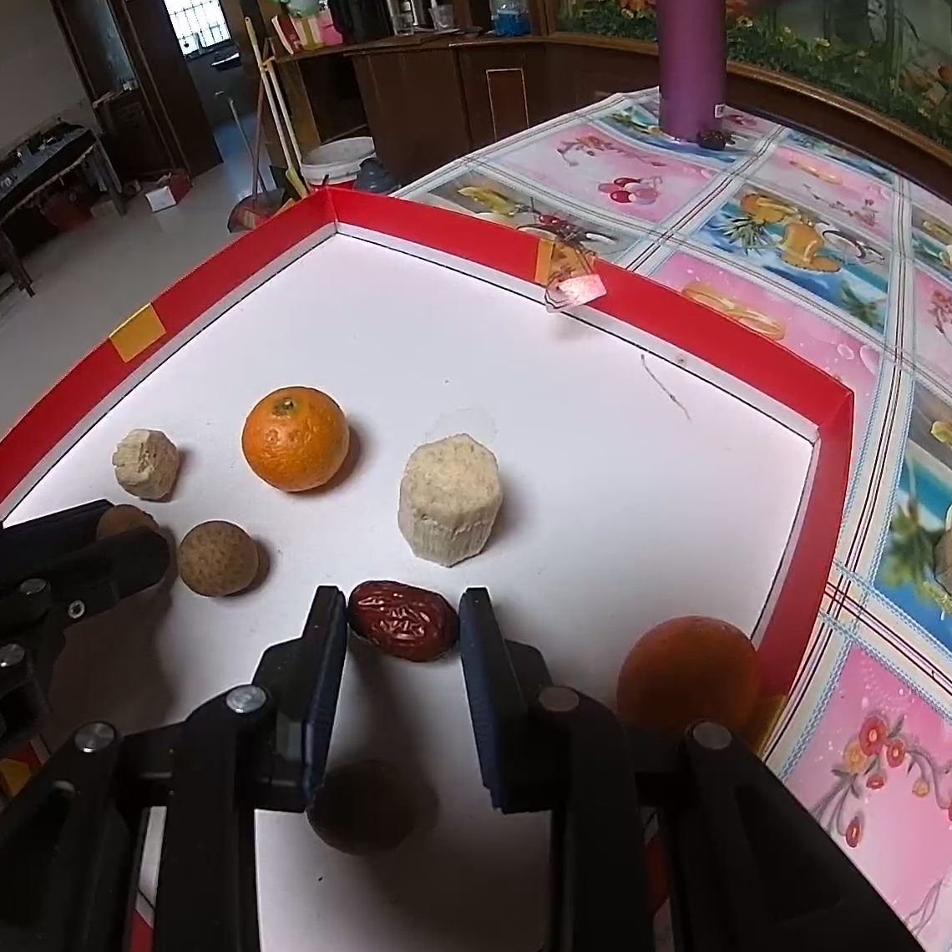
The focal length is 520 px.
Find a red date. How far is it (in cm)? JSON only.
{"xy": [404, 620], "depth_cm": 11.8}
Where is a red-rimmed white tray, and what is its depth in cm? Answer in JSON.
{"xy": [433, 339], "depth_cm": 19.7}
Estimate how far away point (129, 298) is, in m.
1.915
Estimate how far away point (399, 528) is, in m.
0.145
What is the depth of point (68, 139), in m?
2.339
